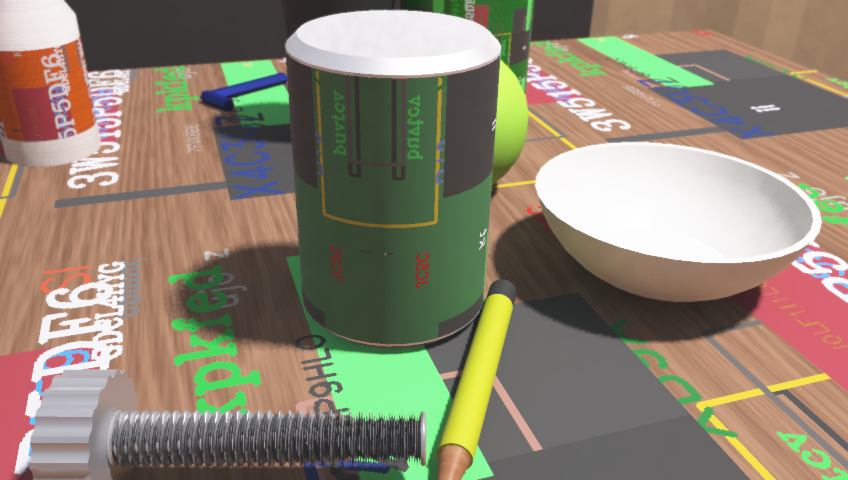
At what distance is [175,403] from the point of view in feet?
0.841

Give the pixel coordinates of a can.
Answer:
(393, 171)

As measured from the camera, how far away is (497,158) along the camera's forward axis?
0.370m

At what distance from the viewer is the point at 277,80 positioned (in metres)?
0.553

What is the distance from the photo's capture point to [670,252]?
0.345m

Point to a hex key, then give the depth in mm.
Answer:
(239, 90), 532 mm

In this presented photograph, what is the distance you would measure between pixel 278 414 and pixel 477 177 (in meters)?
0.105

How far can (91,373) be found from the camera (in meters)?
0.214

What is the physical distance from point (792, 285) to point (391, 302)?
18.2 cm

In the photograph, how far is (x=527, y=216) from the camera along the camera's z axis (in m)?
0.382

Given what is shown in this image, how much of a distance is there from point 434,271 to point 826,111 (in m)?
0.397

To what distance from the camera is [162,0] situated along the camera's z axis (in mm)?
795

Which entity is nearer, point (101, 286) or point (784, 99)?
point (101, 286)

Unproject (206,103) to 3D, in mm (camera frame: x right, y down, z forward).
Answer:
(-149, -93, 520)

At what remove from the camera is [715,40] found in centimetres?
70.1

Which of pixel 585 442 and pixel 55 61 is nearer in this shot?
pixel 585 442

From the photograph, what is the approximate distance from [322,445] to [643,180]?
227 mm

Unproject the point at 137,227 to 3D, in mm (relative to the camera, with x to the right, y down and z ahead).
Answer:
(-137, -6, 364)

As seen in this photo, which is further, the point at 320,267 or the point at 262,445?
the point at 320,267
